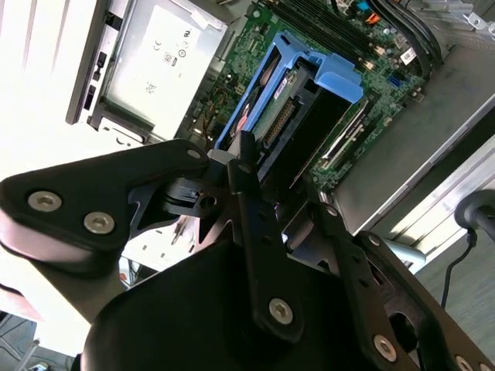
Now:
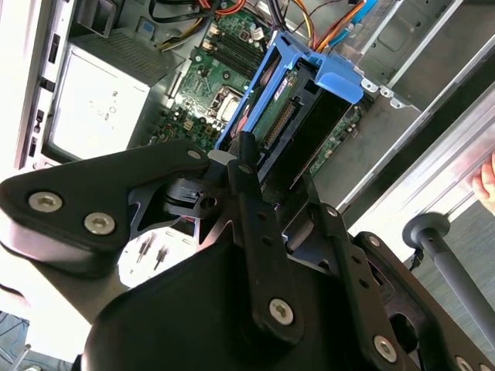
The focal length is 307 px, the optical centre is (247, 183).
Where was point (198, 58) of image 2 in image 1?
[256, 13]
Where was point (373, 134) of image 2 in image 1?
[448, 94]
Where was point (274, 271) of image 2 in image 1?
on the gripper
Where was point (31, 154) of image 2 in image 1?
[86, 107]
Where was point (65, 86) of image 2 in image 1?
[131, 25]
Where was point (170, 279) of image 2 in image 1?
on the gripper
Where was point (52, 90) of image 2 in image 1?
[119, 28]
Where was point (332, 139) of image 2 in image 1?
[392, 105]
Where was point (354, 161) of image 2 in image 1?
[425, 124]
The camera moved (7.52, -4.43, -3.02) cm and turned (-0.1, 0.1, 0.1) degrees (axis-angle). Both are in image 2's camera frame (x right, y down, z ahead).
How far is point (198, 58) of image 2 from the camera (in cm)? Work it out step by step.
Match in image 1: (256, 13)
Lens distortion: small
With the camera's turn undone = (256, 13) rotated by (0.1, -0.1, -0.1) degrees = (255, 12)
Disparity in x = 255 − 198 = 57 px
Pixels from centre = 255 − 247 = 8 px
Depth = (focal length × move right − pixels from centre × move ahead) / disparity = (307 × 7.52 − 8 × (-3.02)) / 57 = (2308.64 − (-24.16)) / 57 = 2332.8 / 57 = 40.9 cm
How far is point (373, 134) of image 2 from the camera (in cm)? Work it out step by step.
Match in image 1: (448, 94)
Lens distortion: small
With the camera's turn undone = (448, 94) rotated by (0.1, -0.1, -0.1) degrees = (447, 93)
Disparity in x = 447 − 373 = 74 px
Pixels from centre = 447 − 247 = 200 px
Depth = (focal length × move right − pixels from centre × move ahead) / disparity = (307 × 7.52 − 200 × (-3.02)) / 74 = (2308.64 − (-604)) / 74 = 2912.64 / 74 = 39.4 cm
